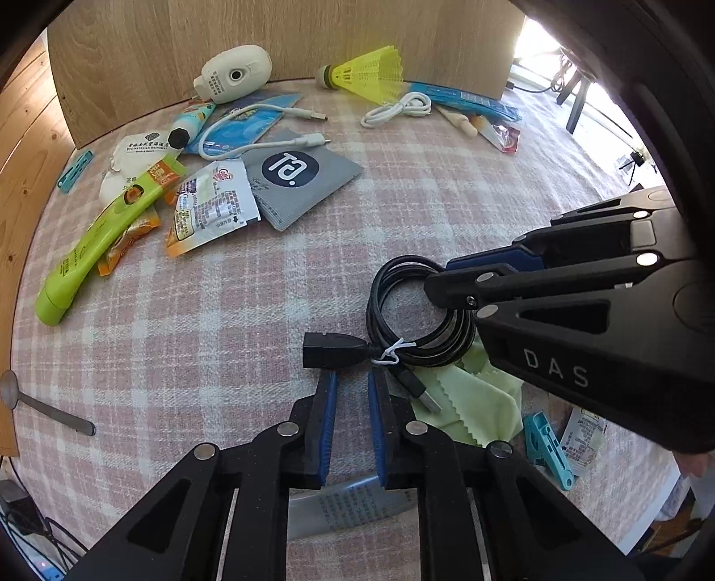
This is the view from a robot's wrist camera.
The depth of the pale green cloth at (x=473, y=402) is 5 inches.
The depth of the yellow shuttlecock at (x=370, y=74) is 8 inches.
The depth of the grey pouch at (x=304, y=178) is 7 inches.
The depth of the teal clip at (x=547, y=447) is 5 inches.
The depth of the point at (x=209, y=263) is 6 inches.
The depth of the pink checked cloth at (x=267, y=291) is 6 inches.
